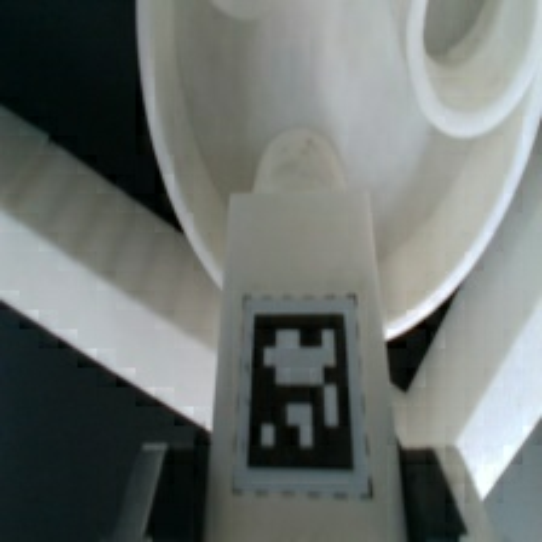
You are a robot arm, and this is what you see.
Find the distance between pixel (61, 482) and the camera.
about 19.4 centimeters
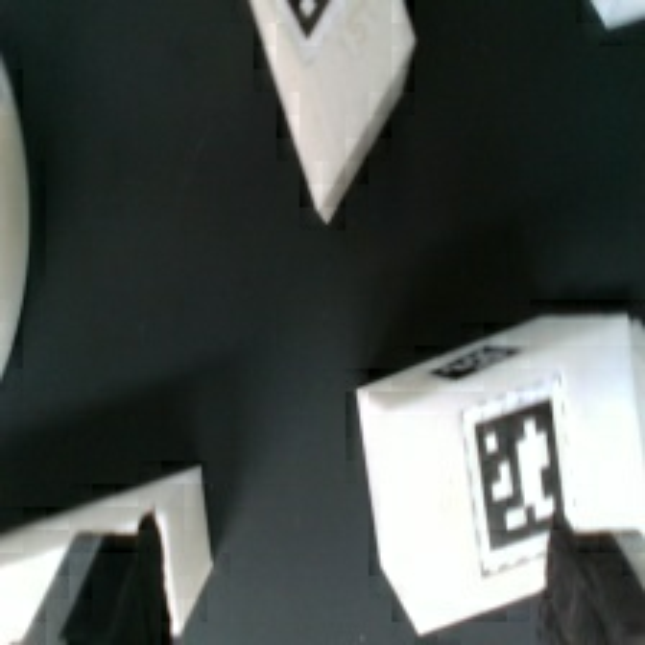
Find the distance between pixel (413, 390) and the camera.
about 13.1 centimeters
